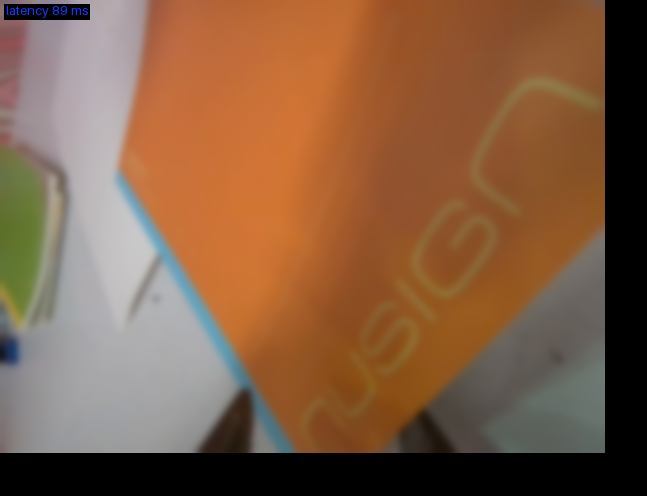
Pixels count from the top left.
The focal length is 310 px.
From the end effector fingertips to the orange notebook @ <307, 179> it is 2.7 inches.
